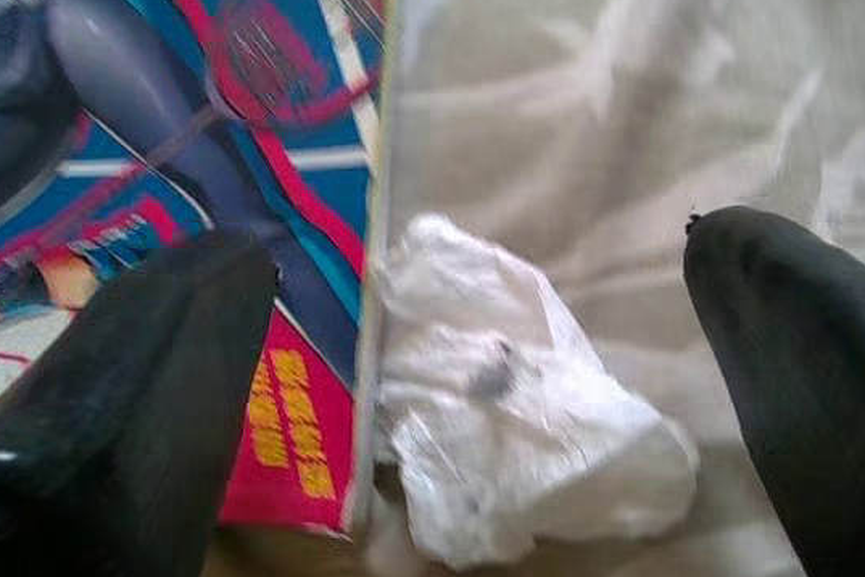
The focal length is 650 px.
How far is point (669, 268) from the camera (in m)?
0.137
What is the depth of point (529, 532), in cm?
11.3
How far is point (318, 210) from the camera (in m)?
0.130
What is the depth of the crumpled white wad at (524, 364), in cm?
11.9
